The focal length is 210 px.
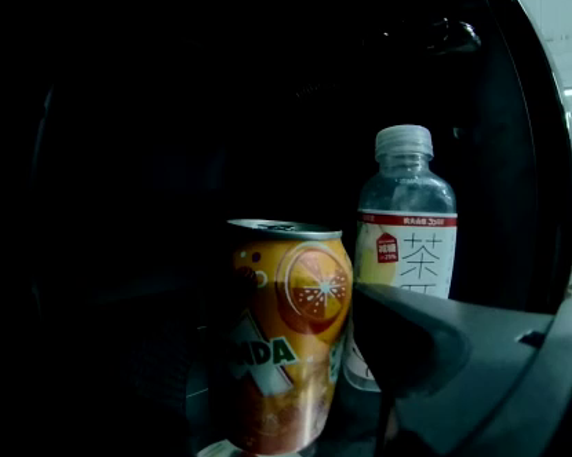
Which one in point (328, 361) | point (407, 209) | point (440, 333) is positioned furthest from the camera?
point (407, 209)

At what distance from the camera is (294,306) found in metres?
0.08

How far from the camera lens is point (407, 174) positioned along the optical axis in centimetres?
11.8

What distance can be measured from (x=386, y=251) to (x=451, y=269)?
0.04 metres

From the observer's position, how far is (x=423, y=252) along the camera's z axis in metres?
0.10

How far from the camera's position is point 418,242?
0.11m

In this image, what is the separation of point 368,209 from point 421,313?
71 mm

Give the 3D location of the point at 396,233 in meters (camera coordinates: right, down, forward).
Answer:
(0.062, 0.004, 0.112)

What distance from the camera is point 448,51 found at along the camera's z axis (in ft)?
0.34

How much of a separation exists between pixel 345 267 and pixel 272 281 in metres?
0.04

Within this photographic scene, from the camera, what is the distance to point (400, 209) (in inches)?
4.43

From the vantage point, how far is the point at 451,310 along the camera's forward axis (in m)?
0.07

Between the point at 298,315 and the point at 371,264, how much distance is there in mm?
62

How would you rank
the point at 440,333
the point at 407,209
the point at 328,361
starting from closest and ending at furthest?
the point at 440,333 < the point at 328,361 < the point at 407,209

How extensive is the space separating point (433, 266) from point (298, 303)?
0.261ft

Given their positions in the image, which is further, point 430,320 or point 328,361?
point 328,361

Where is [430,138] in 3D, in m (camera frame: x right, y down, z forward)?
(0.102, -0.058, 0.120)

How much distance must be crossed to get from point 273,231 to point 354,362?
92 mm

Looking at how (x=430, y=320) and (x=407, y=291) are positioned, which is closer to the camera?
(x=430, y=320)

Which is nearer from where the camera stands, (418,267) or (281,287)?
(281,287)

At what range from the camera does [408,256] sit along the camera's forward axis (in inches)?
4.28

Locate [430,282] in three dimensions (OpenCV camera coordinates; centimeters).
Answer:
(8.0, 3.3, 10.5)

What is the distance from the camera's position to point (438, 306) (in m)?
0.07
